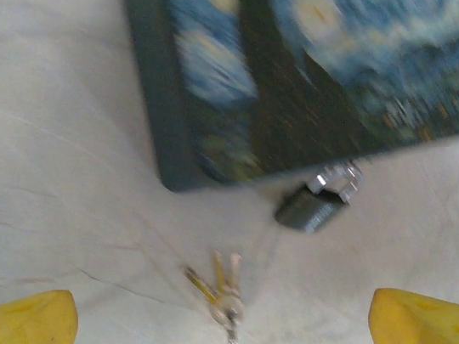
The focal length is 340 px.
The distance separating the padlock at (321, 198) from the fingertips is 102 mm.
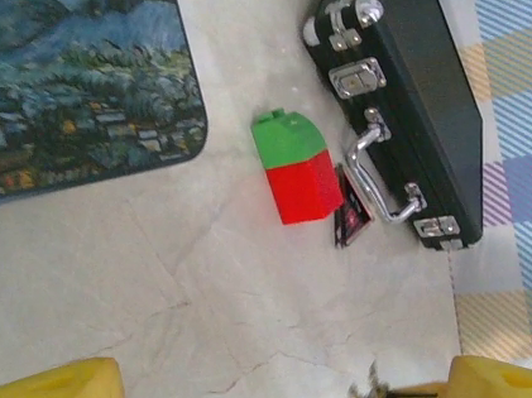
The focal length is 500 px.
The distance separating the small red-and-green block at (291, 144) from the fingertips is 221 mm.
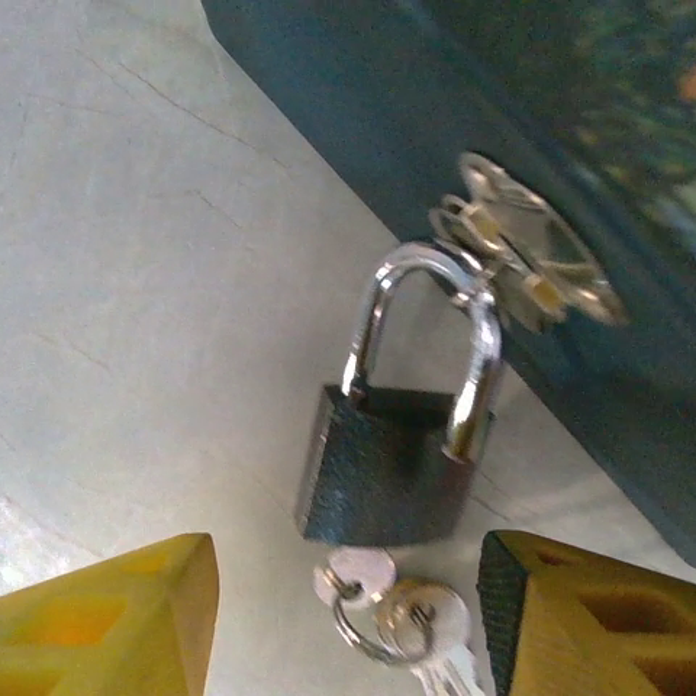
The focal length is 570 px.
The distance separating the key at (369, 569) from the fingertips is 29 mm.
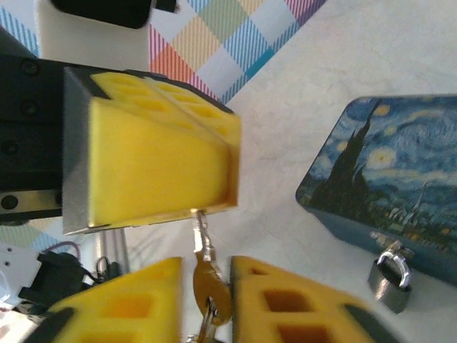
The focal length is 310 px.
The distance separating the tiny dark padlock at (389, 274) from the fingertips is 212 mm.
